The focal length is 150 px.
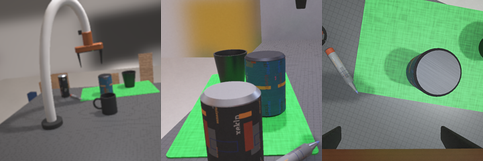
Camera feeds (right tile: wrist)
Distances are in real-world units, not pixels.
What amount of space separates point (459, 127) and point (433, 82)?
7.24 inches

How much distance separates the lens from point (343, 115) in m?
0.336

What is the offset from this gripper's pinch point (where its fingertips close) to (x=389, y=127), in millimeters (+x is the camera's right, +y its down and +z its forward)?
(-18, 52, 190)

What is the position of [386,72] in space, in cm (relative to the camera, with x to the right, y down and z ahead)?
(-3.6, -1.8, 33.6)

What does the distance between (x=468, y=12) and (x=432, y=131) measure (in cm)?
27.2

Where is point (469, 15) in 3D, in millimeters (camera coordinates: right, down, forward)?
(144, -140, 344)

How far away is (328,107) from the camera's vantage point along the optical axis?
1.091ft

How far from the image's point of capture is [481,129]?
365 mm

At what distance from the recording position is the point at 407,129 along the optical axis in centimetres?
35.1

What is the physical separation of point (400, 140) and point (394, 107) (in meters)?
0.077

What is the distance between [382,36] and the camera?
33.1 cm

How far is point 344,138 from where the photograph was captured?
0.340 metres

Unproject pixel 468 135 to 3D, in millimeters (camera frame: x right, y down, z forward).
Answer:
(150, 127, 364)

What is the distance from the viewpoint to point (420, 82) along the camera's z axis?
0.232 m

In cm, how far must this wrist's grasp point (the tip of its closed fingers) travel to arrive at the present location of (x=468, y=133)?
27.1

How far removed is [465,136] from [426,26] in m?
0.265

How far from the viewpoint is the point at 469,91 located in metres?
0.355

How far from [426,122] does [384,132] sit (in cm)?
9.6

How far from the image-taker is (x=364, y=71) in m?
0.332
